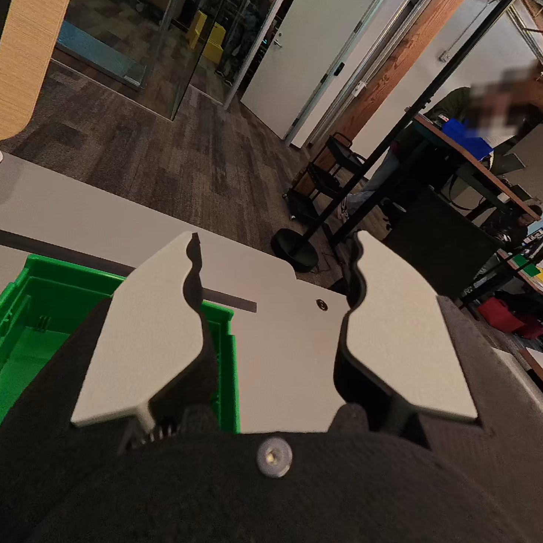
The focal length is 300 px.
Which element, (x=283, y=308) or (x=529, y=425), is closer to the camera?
(x=529, y=425)

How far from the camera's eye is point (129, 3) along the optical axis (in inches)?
170.78

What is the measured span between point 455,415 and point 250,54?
4.015 m

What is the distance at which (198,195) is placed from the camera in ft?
6.554

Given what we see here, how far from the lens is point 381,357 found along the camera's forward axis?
7.3 cm

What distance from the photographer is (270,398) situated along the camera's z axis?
1.493 feet

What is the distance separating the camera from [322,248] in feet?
8.313

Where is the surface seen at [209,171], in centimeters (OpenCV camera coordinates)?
(-48.4, -80.1, 230.7)

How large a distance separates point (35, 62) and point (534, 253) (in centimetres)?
305.8

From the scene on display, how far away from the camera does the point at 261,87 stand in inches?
157.07

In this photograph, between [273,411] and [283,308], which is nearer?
[273,411]

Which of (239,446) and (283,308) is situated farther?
(283,308)

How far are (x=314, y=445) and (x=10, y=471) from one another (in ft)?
0.173

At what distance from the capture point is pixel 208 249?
0.584 m

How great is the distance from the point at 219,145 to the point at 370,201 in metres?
1.500

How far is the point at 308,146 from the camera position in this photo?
4621 millimetres

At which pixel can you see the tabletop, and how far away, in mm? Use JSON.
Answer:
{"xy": [84, 212], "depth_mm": 472}

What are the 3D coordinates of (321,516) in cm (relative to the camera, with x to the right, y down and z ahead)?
(0.7, 3.5, 4.7)
